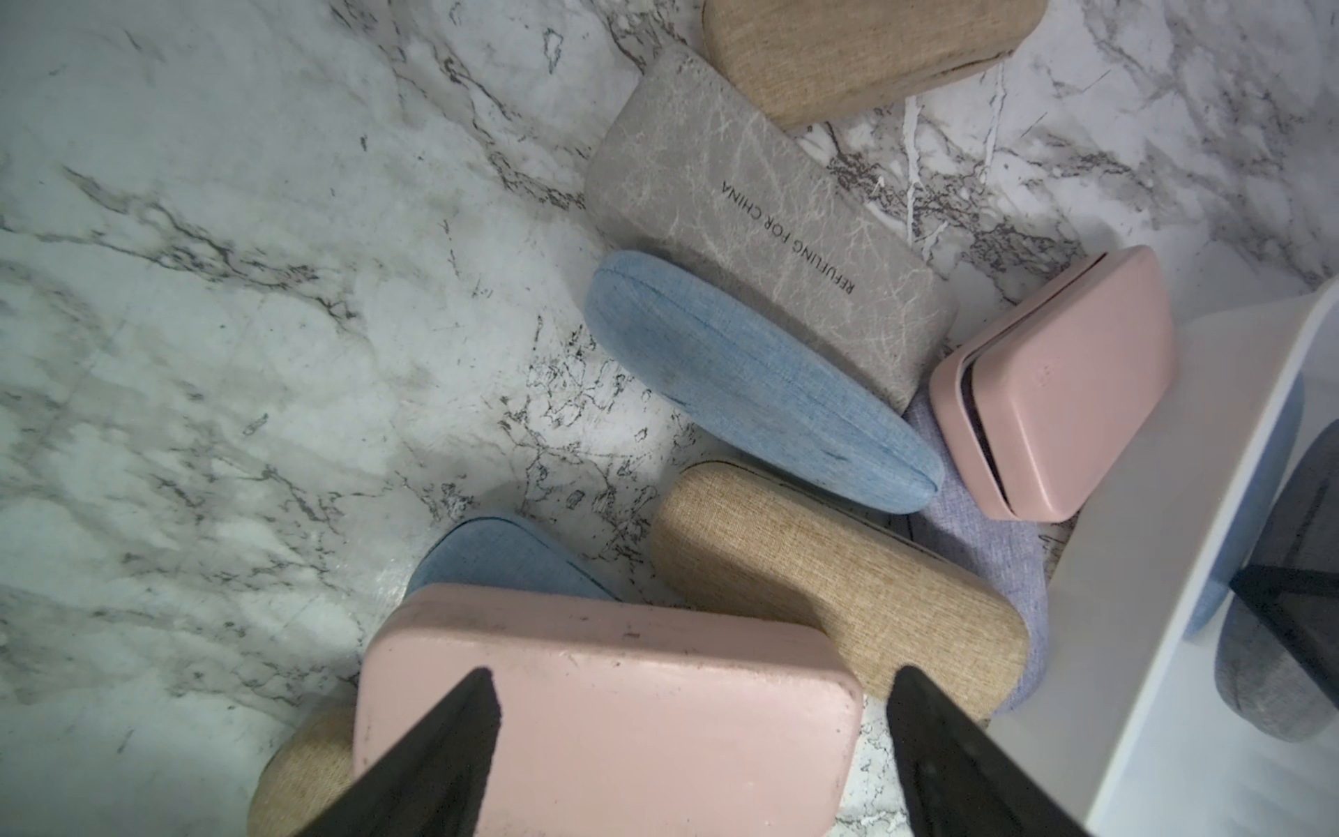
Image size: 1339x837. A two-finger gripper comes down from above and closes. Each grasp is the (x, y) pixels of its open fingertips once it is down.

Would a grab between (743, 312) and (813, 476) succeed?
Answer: No

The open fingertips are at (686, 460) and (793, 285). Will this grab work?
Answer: Yes

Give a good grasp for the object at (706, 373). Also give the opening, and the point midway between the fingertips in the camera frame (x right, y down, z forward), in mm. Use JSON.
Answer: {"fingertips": [[736, 458], [804, 326]], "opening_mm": 55, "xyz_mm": [35, -12, 182]}

